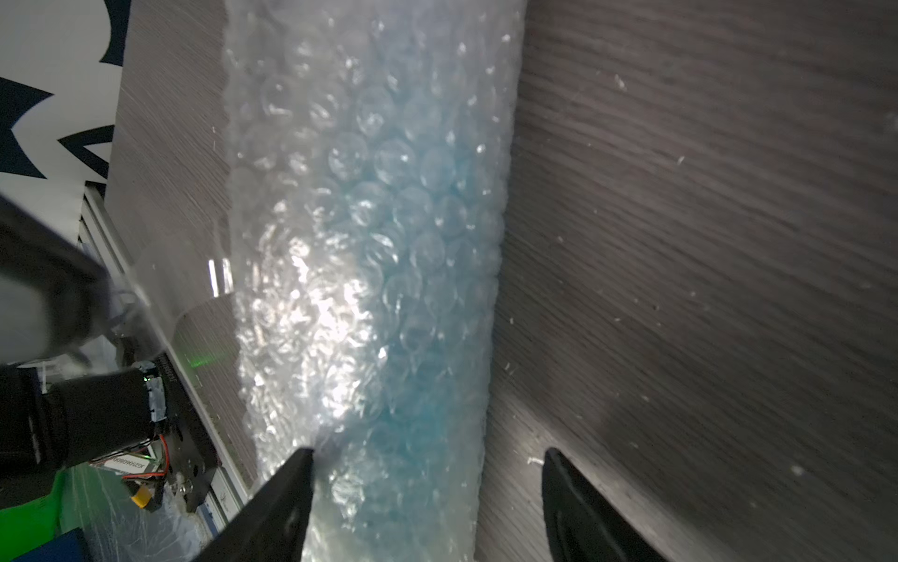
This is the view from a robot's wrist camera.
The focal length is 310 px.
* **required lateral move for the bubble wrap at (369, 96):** Left
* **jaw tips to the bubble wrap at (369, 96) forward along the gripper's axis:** 0.7 inches
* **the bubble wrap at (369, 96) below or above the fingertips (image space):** Above
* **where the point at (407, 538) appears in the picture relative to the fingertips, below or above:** Below
